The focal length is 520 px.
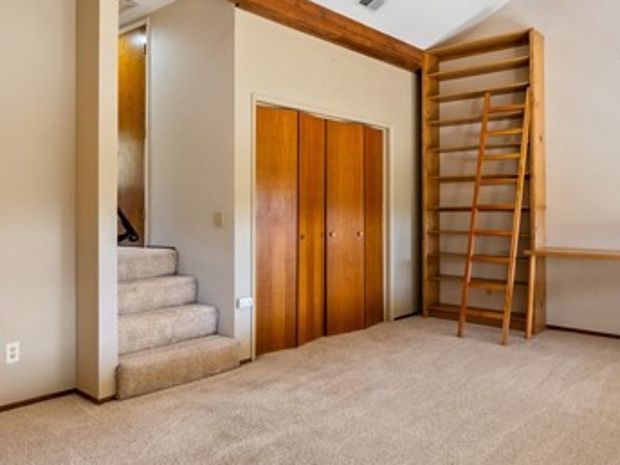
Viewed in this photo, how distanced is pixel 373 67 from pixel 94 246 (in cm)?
310

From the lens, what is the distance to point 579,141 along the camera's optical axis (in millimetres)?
4510

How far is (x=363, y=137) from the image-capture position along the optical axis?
196 inches

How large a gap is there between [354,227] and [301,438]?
2589 mm

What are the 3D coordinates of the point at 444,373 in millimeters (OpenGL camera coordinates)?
(926, -969, -3492)

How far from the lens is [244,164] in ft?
12.8

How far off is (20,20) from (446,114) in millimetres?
3808

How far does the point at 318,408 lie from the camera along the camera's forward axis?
2.95 metres

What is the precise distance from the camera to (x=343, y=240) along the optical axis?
188 inches

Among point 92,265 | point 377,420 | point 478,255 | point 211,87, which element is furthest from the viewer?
point 478,255

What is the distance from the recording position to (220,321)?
3944 mm

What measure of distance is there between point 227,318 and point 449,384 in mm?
1649

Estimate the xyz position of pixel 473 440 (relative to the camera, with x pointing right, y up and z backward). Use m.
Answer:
(0.80, -1.01, -2.46)

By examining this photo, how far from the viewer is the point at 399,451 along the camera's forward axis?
2387 millimetres

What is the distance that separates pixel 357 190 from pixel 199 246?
1.60 m

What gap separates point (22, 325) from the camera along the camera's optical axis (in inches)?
125

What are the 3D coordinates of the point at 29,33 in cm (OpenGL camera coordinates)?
(-161, 115, -323)

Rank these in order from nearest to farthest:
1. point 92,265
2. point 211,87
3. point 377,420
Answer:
1. point 377,420
2. point 92,265
3. point 211,87

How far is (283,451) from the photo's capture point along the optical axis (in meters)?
2.43

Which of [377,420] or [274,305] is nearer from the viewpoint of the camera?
[377,420]

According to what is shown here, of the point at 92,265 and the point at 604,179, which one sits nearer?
the point at 92,265

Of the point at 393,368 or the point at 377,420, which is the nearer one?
the point at 377,420

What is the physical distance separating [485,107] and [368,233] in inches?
63.7
